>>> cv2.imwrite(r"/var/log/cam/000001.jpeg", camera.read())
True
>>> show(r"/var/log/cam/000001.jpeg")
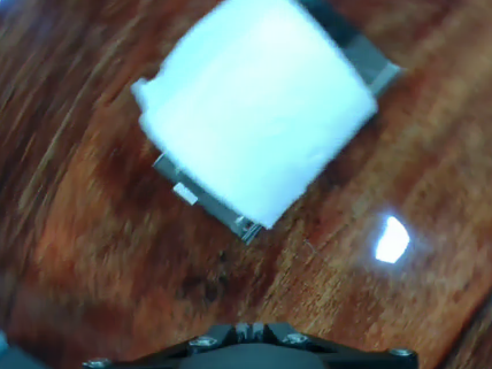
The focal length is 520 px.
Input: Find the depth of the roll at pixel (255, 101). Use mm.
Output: 304 mm or so.
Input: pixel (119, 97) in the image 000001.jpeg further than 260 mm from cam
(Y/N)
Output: Y.
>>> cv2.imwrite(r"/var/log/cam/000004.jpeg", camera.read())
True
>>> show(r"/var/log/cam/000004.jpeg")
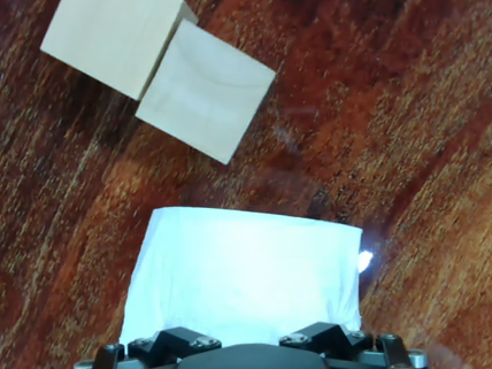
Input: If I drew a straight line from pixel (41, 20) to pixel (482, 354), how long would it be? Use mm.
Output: Close to 376 mm.
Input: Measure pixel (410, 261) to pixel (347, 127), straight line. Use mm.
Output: That's roughly 103 mm.
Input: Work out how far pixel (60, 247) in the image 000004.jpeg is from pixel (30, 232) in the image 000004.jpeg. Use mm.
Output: 23 mm or so.
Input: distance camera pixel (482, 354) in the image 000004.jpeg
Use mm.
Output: It's 363 mm away.
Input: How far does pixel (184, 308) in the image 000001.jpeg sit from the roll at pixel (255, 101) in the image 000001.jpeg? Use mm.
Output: Best guess: 216 mm.
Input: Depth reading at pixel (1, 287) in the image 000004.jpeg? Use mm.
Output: Estimated at 368 mm.
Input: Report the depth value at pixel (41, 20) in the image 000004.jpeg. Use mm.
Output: 344 mm, roughly.
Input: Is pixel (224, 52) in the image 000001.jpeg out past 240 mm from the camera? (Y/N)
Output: Y.
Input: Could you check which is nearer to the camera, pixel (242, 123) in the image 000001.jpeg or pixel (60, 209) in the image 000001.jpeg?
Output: The closer one is pixel (242, 123) in the image 000001.jpeg.
